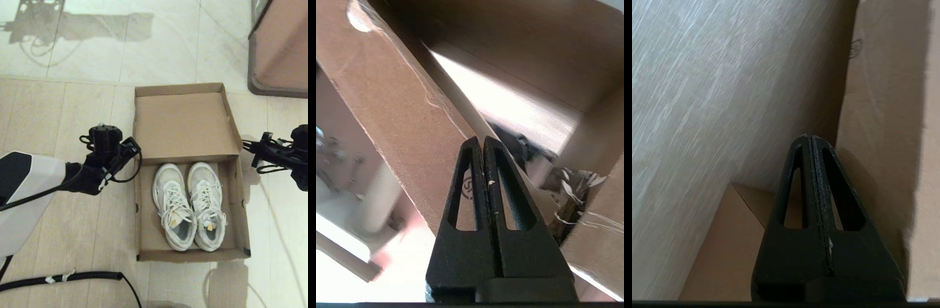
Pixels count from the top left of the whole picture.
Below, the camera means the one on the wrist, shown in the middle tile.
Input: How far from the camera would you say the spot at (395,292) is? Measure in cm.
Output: approx. 147.9 cm
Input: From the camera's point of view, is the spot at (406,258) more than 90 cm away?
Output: yep
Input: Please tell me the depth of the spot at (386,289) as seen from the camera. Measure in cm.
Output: approx. 148.4 cm
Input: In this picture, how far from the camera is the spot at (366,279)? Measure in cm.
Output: approx. 142.2 cm
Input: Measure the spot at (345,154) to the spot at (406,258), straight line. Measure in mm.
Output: approx. 690 mm
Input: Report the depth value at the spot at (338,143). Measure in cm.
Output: approx. 158.0 cm
